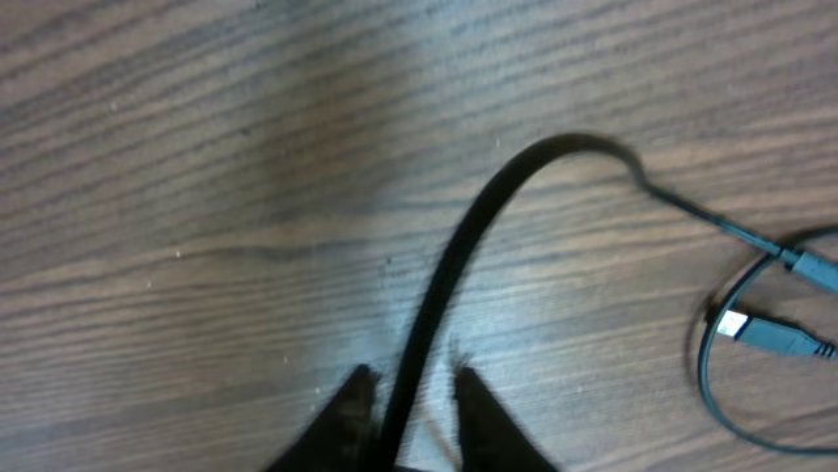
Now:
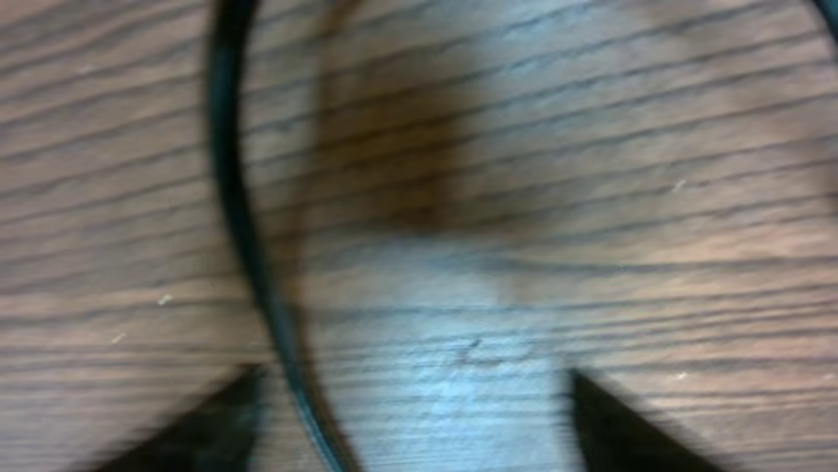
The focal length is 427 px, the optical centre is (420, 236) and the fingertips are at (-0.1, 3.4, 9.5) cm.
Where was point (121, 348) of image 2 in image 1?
[151, 291]
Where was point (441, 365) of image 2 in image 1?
[370, 278]
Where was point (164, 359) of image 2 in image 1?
[181, 297]
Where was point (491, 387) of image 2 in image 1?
[404, 290]
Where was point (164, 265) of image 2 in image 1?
[175, 231]
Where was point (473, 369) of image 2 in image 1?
[390, 279]
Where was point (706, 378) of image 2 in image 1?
[542, 266]
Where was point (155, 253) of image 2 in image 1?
[167, 224]
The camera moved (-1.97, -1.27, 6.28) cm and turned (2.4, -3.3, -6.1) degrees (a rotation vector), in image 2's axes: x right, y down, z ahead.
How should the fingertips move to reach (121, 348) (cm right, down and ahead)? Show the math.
Same point in image 1: (151, 291)
Lens distortion: small
Corrected for the turn = (151, 291) rotated by (-2.4, 3.3, 6.1) degrees = (178, 280)
Disparity in y = 280 - 348 = -68 px
Pixels from centre = 280 - 236 = 44 px
Depth = (focal length · move down - pixels from centre · move ahead) / disparity = (427 · (-1.27) - 44 · 6.28) / (-68) = (-542.29 - 276.32) / (-68) = -818.61 / (-68) = 12.0 cm
Right of the camera = (x - centre x) · depth / focal length = (121 - 420) · 12.0 / 427 = -8.4 cm
Down from the camera = (y - centre y) · depth / focal length = (348 - 236) · 12.0 / 427 = 3.1 cm
From the fingertips = (right, down, depth) - fingertips = (-8.4, 3.1, 12.0) - (-0.1, 3.4, 9.5) = (-8.3, -0.3, 2.5) cm
Is that point where the fingertips would close? no
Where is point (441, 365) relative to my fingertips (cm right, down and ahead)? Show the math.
Same point in image 1: (370, 278)
Lens distortion: small
Corrected for the turn = (370, 278) rotated by (-2.4, 3.3, 6.1) degrees = (389, 292)
Disparity in y = 292 - 365 = -73 px
Pixels from centre = 292 - 236 = 56 px
Depth = (focal length · move down - pixels from centre · move ahead) / disparity = (427 · (-1.27) - 56 · 6.28) / (-73) = (-542.29 - 351.68) / (-73) = -893.97 / (-73) = 12.2 cm
Right of the camera = (x - centre x) · depth / focal length = (441 - 420) · 12.2 / 427 = 0.6 cm
Down from the camera = (y - centre y) · depth / focal length = (365 - 236) · 12.2 / 427 = 3.7 cm
From the fingertips = (right, down, depth) - fingertips = (0.6, 3.7, 12.2) - (-0.1, 3.4, 9.5) = (0.7, 0.3, 2.7) cm
Is that point where the fingertips would close? no
